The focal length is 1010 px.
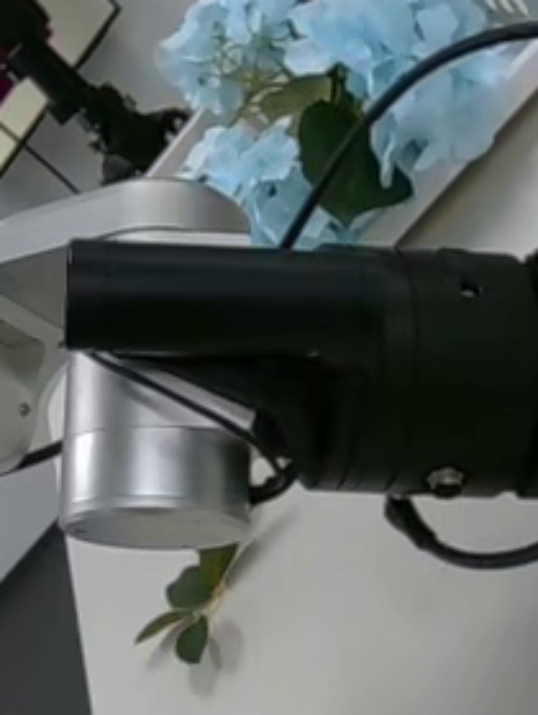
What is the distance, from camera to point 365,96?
646mm

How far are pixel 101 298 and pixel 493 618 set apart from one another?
0.853ft

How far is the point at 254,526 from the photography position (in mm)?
648

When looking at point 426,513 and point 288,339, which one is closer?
point 288,339

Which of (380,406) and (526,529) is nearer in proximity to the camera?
(380,406)

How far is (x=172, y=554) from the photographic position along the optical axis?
2.310ft

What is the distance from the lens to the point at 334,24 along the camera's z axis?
64.4cm

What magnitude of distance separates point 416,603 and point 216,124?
0.52 metres

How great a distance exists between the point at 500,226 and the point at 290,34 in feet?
0.81

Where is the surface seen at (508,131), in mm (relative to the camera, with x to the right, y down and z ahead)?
(158, -149, 715)

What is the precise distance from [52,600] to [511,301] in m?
2.43

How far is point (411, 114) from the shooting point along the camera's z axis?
642mm

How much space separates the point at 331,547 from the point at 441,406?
10.86 inches

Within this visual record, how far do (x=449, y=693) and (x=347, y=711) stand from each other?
62 millimetres

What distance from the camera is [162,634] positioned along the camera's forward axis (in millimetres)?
653

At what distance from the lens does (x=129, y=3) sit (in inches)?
95.96

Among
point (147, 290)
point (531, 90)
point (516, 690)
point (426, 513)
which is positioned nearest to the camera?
point (147, 290)

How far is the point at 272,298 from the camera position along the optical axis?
303 mm

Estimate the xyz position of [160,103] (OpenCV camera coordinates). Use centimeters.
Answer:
(-27.4, -62.5, 254.7)

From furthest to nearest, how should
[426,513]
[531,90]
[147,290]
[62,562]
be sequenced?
[62,562] > [531,90] > [426,513] > [147,290]

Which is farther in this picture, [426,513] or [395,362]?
[426,513]

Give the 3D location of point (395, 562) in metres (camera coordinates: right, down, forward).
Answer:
(0.065, 0.107, 0.527)

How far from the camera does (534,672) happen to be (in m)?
0.42
